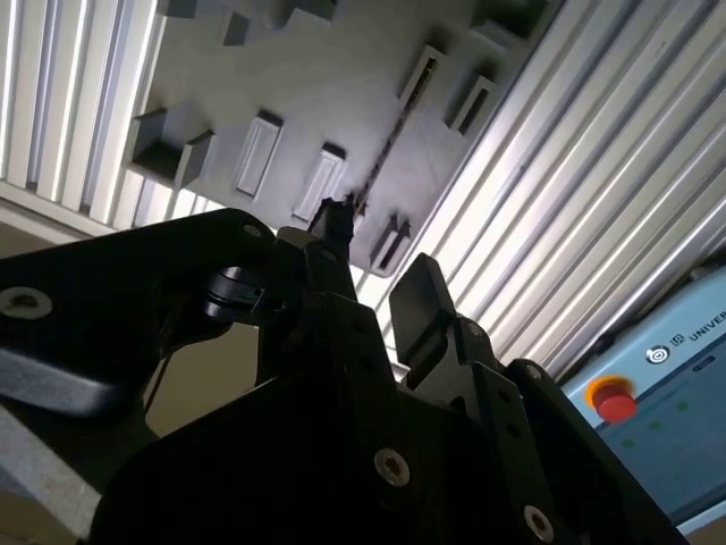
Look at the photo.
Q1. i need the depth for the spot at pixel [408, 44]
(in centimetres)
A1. 27.4

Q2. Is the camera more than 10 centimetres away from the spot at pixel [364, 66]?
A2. Yes

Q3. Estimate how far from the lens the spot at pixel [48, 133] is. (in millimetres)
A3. 315

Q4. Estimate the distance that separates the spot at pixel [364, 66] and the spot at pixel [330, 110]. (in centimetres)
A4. 3.5

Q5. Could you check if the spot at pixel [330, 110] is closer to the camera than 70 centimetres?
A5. Yes

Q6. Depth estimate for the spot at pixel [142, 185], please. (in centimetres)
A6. 33.1

